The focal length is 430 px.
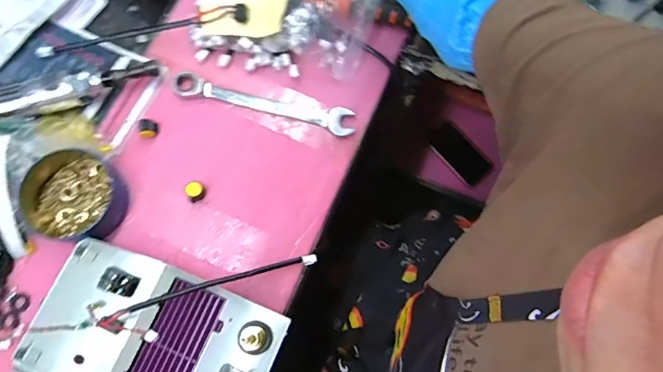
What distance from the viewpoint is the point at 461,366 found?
0.272 m

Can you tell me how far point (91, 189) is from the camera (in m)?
0.471

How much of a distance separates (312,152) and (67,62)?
1.064 feet

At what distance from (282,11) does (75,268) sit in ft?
1.156

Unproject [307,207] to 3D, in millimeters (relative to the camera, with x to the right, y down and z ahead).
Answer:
(-27, 25, 482)

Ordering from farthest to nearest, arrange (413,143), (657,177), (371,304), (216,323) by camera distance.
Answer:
1. (413,143)
2. (371,304)
3. (216,323)
4. (657,177)

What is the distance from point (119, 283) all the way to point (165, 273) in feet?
0.139

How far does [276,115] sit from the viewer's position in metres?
0.503

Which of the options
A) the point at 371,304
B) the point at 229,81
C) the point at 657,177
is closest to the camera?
the point at 657,177

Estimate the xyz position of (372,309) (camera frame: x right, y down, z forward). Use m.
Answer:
(0.057, 0.175, 0.603)

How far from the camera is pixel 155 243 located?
460 mm

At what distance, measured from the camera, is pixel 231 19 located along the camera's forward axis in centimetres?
50.0

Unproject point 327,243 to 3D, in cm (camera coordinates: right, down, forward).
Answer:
(-0.6, 8.6, 64.2)

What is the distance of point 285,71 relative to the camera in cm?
51.7

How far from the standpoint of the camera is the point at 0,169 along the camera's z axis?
450 millimetres

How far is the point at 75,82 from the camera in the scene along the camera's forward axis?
47.1 cm

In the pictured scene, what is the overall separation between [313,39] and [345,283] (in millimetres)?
345

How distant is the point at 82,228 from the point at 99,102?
15.3 cm

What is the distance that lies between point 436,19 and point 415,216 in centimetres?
39.6

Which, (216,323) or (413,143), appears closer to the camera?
(216,323)

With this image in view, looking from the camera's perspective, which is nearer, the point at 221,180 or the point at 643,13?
the point at 221,180

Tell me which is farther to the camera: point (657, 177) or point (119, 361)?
point (119, 361)

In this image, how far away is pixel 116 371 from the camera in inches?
16.95
